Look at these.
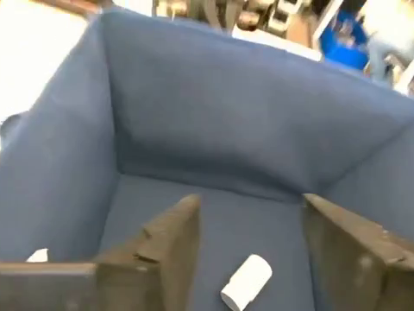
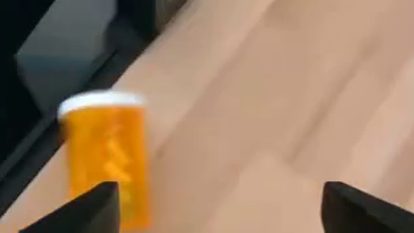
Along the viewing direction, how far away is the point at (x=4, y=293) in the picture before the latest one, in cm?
3.8 cm
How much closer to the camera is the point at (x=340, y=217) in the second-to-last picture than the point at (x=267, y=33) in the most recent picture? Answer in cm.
20.3 cm
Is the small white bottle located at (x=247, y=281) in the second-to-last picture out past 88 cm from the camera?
nope
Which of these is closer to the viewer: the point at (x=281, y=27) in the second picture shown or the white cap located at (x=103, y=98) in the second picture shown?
the white cap located at (x=103, y=98) in the second picture shown
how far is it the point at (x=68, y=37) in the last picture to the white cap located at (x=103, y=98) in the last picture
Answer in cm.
7.8 cm
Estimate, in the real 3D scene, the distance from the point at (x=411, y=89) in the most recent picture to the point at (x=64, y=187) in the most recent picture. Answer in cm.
22.4 cm
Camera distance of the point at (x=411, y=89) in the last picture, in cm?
28.3 cm
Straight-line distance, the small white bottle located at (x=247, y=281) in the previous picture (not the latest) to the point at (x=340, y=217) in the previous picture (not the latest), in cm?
33.8 cm
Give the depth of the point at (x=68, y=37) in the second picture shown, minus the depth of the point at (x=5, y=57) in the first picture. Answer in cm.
-25.0 cm
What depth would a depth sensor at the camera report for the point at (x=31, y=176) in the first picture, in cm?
20.4 cm
